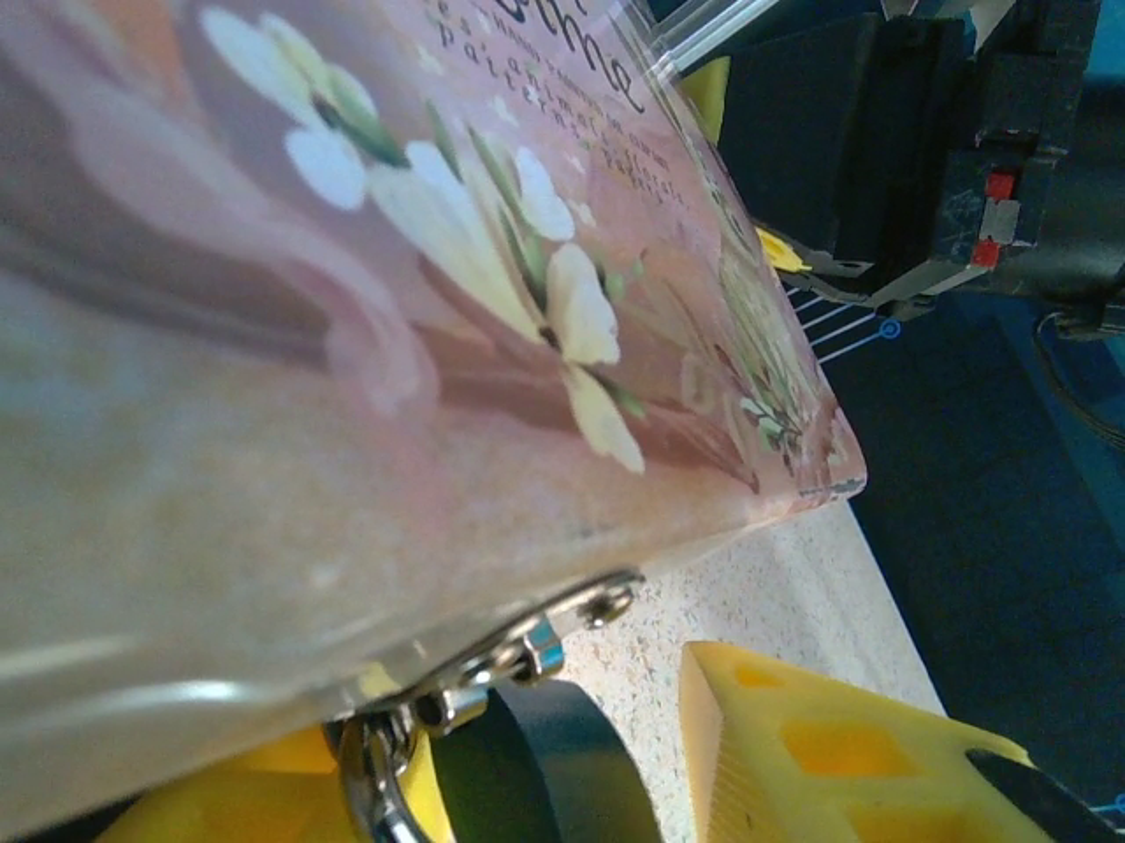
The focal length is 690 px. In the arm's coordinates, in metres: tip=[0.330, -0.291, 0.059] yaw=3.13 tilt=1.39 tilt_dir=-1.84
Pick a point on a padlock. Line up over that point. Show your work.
Padlock: pixel (384, 780)
Going straight down, the gripper lands at: (336, 747)
Error right in the picture ≈ -0.032 m (measured parallel to the ground, though from here the point appears right of the landing spot)
Error up in the picture ≈ -0.022 m
Picture right, in the arm's axes = (cos(yaw), sin(yaw)) = (cos(3.13), sin(3.13)) = (-1.000, 0.012)
Picture up, in the arm's axes = (-sin(yaw), cos(yaw)) = (-0.012, -1.000)
Move = error right × picture right + error up × picture up = -0.032 × (-1.000, 0.012) + (-0.022) × (-0.012, -1.000) = (0.032, 0.022) m
Goal = tip + move = (0.330, -0.291) + (0.032, 0.022) = (0.362, -0.269) m
Distance to move = √(0.032² + 0.022²) = 0.039 m
Lined up already (within 0.02 m)? 0.039 ≥ 0.02, so no
